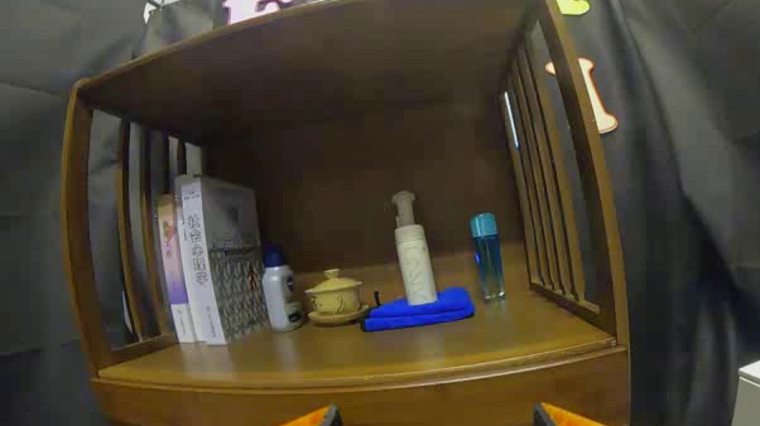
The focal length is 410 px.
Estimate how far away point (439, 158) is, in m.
0.694
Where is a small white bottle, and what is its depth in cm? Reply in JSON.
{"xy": [409, 235], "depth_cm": 60.0}
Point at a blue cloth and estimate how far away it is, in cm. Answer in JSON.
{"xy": [393, 316], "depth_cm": 50.2}
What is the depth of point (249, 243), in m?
0.605
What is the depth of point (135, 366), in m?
0.366
